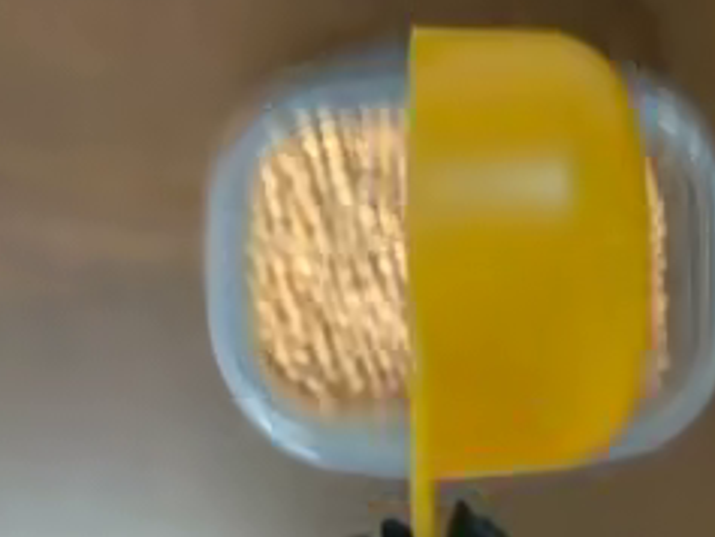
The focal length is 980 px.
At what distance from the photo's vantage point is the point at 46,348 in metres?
0.354

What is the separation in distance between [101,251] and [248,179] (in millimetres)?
85

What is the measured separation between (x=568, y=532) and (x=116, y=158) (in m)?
0.220

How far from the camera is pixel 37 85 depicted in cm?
35.4

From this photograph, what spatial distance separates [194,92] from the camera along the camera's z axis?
35.9cm

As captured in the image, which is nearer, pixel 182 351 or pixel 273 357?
pixel 273 357

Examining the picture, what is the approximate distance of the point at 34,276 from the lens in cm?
35.4

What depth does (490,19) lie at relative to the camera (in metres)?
0.370

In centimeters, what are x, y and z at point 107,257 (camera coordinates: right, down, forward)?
(-8.9, -0.4, 35.6)

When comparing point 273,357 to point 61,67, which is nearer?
point 273,357

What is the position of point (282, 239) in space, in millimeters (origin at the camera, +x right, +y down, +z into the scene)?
(-23, -9, 307)

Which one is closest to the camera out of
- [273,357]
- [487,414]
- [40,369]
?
[487,414]

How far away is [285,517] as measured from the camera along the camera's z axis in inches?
14.30

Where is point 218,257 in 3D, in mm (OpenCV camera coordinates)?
(-41, -3, 294)

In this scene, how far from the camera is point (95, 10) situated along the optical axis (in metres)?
0.356

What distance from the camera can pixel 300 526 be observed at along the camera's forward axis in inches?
14.32

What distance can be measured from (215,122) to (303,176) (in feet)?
0.222

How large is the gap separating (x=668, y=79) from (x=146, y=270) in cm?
21.2

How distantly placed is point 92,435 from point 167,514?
1.55 inches

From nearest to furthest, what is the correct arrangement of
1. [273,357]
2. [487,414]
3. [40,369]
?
[487,414]
[273,357]
[40,369]

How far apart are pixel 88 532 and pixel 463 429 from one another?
29.1 cm

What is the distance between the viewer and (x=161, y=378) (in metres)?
0.358

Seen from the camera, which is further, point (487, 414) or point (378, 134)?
point (378, 134)
